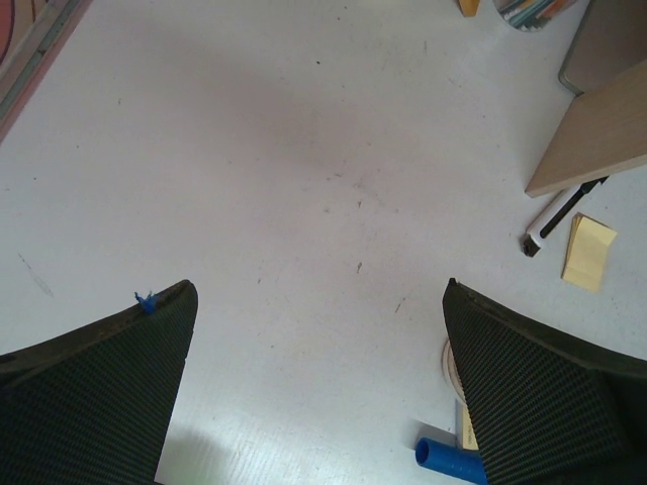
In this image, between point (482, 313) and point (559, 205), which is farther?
point (559, 205)

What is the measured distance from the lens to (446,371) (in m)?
0.39

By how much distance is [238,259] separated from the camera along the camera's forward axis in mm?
362

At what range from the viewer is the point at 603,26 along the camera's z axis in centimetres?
49.3

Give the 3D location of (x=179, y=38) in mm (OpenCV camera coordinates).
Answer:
(-137, -193, 374)

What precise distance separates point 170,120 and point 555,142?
16.39 inches

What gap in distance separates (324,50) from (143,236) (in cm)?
25.8

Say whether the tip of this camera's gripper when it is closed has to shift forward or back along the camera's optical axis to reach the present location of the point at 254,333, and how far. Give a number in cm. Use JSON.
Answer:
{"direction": "forward", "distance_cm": 20.7}

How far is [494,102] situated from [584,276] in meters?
0.22

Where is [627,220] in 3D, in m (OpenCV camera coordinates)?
(0.369, -0.026, 0.477)

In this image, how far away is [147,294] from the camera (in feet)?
1.11

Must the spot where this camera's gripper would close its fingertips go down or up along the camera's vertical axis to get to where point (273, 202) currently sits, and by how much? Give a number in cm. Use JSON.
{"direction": "up", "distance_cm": 5.5}

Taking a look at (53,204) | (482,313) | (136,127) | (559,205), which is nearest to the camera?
(482,313)

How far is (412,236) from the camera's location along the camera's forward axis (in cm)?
40.6

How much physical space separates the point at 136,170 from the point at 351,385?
0.907 feet

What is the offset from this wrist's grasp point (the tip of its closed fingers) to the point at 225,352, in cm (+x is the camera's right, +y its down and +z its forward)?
(-8.4, 7.9, 20.0)

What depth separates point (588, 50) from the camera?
1.583 ft

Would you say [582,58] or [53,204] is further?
[582,58]

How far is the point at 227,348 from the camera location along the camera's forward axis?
0.35m

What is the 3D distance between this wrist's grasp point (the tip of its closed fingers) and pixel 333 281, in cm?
23.2

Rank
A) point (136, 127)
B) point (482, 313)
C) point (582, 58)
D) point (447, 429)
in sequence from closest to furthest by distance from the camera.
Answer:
point (482, 313)
point (136, 127)
point (447, 429)
point (582, 58)

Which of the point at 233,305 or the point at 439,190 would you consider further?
the point at 439,190

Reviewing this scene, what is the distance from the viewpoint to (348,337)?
37.7cm

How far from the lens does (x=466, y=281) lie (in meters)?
0.41

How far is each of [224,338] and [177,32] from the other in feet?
0.95

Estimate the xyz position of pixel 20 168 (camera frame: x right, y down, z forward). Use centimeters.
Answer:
(-25.3, -6.2, 32.9)

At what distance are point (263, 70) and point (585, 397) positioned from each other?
391mm
